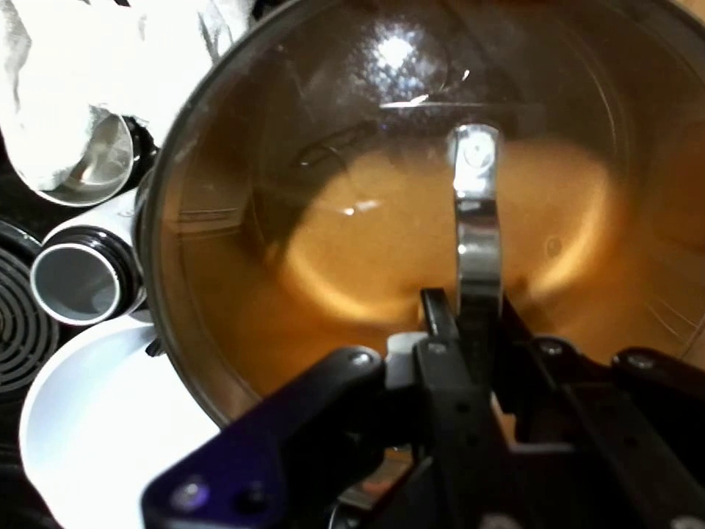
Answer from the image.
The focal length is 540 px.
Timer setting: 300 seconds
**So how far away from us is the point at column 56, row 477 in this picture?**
51.4 centimeters

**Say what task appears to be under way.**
The gripper seems to be handling a glass lid by its handle.

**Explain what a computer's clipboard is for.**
It temporarily holds copied or cut content so that it can be pasted elsewhere.

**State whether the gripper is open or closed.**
The gripper looks closed around the handle.

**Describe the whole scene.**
A dark gripper reaches toward the metal handle of a large, amber-tinted glass lid. To the left are a white bowl-like container, a cylindrical container with a dark rim, and a shiny metal vessel next to some white cloth. Part of a coil stove burner shows at the left edge.

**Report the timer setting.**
The timer is set to 300 seconds.

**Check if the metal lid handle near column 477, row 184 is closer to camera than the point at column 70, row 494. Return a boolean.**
true

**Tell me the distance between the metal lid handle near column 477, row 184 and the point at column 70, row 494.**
53.8 centimeters

